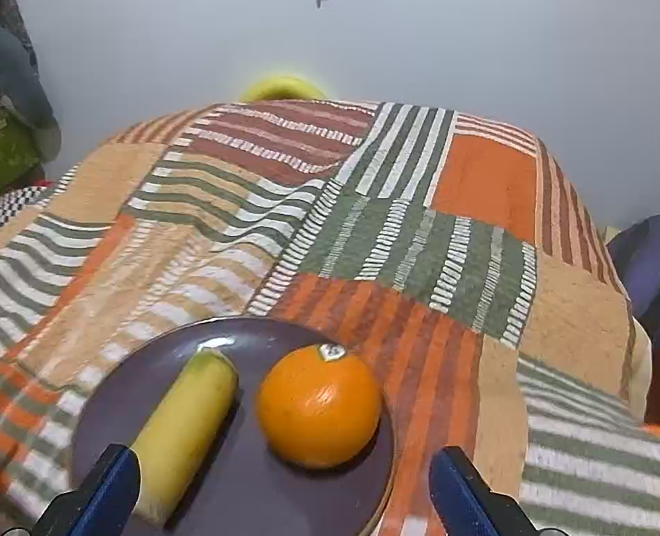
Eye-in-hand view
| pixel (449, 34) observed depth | 1.011 metres |
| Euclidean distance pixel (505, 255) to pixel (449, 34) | 0.914 metres |
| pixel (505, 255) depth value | 0.367 metres |
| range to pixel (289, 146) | 0.484 metres |
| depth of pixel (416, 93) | 1.133 metres |
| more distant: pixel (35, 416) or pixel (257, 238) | pixel (257, 238) |
